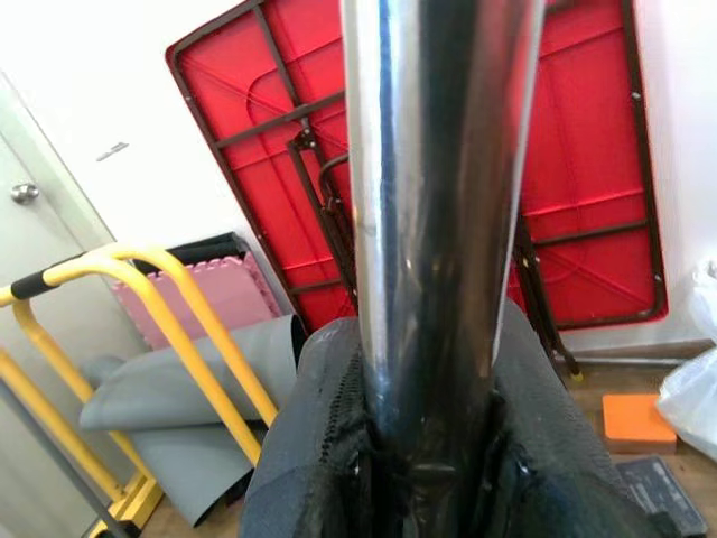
Query: Camera distance of the point at [299, 56] (centimeters)? Digits only.
Result: 90.0
Query: How far does the point at [317, 36] lie from the point of view of this shot (centimeters)? Digits only.
Result: 87.0
Query: Give me the depth of the point at [177, 520]. Report lengths in centimeters. Digits only.
Result: 123.1
